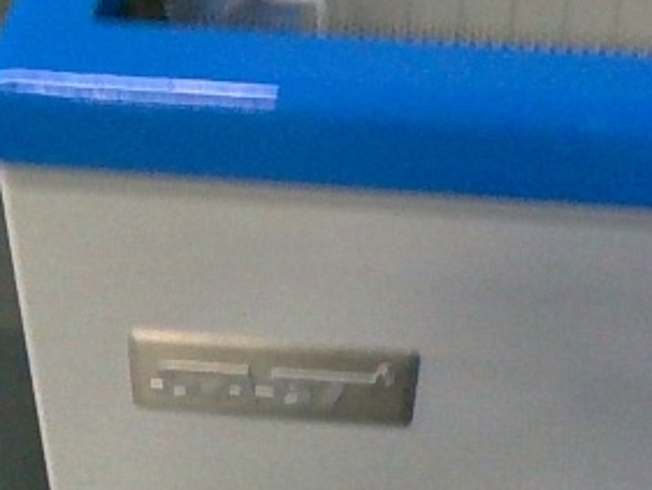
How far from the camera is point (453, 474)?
9.76 inches

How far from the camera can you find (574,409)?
0.234m

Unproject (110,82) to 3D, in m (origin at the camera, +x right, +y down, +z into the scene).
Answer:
(-0.046, -0.034, 0.193)

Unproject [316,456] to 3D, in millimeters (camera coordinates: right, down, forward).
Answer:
(-3, 56, 249)

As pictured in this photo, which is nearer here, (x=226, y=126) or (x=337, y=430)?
(x=226, y=126)

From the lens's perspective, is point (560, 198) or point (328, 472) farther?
point (328, 472)

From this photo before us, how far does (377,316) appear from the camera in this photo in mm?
225

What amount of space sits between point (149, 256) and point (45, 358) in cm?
4.4

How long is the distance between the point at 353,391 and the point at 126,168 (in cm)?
8.2

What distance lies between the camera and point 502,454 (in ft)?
0.797

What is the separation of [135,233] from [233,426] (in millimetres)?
60

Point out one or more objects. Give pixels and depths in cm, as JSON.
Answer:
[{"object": "small metal plate", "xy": [274, 377], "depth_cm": 23.6}]

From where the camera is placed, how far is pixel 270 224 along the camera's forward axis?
0.215m

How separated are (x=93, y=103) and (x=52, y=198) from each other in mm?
34

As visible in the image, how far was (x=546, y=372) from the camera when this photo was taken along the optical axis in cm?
22.9

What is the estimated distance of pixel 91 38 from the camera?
20.2cm

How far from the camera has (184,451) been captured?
252mm
